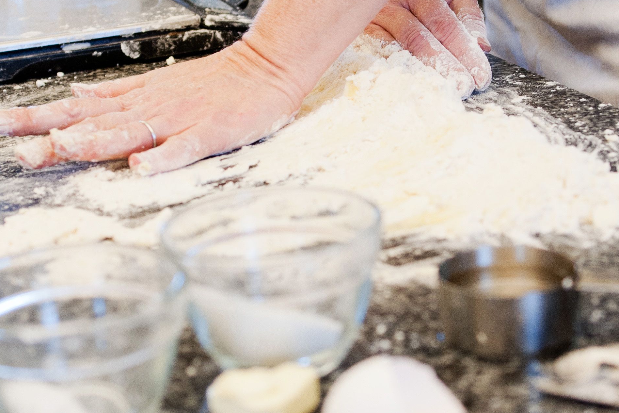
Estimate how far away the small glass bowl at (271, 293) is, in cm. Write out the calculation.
Opposite edges: (161, 237), (380, 237)
Real span ≈ 10.4 cm
Span in the image = 380 − 161 = 219 px
Focal length ≈ 1150 px
Distance = focal length × real span / span in the image = 1150 × 10.4 / 219 = 54.6 cm
